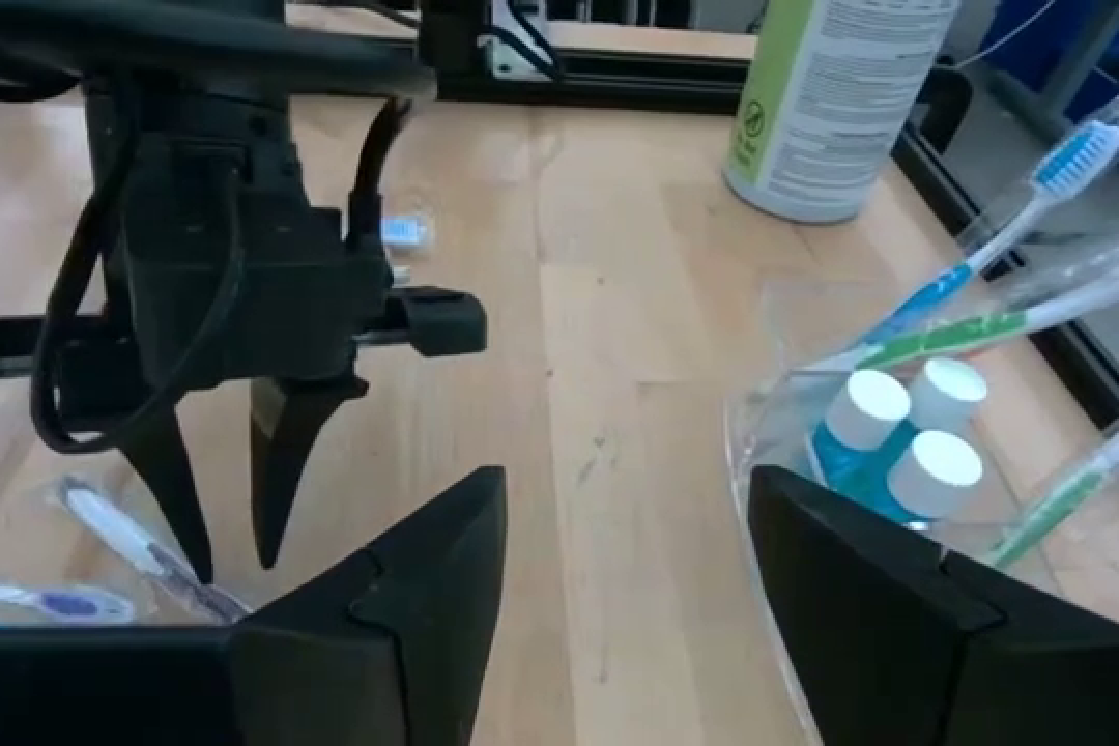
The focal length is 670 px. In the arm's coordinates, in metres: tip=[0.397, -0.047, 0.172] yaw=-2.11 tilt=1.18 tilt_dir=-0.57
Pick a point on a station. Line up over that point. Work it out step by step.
Station: at (620, 601)
Going straight down, the gripper lands: below the image
Offset right in the image ~ 0.025 m
Offset up in the image ~ 0.070 m
Image right, in the arm's axes = (cos(yaw), sin(yaw)) = (cos(-2.11), sin(-2.11)) = (-0.513, -0.858)
Image up, in the arm's axes = (-sin(yaw), cos(yaw)) = (0.858, -0.513)
Move = offset right * image right + offset up * image up = 0.025 * (-0.513, -0.858) + 0.070 * (0.858, -0.513) = (0.047, -0.057) m
Target = tip + move = (0.397, -0.047) + (0.047, -0.057) = (0.444, -0.104) m
Distance to move = sqrt(0.047**2 + (-0.057)**2) = 0.074 m
Lined up already (within 0.02 m)? 0.074 >= 0.02, so no
